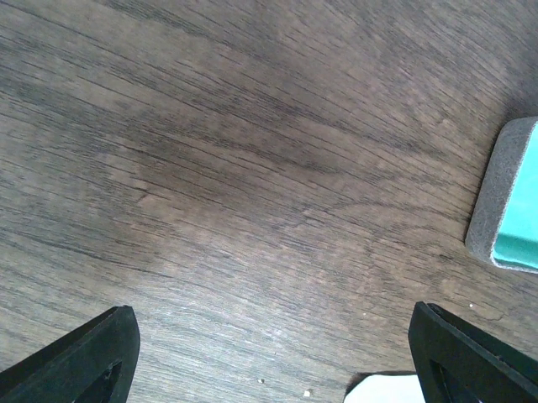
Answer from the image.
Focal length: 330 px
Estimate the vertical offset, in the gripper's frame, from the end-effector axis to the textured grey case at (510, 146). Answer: up 35 millimeters
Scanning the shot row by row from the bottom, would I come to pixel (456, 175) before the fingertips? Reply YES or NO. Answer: NO
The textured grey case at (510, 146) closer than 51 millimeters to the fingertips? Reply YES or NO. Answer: NO
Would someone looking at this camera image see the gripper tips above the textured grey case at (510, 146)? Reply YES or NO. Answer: NO
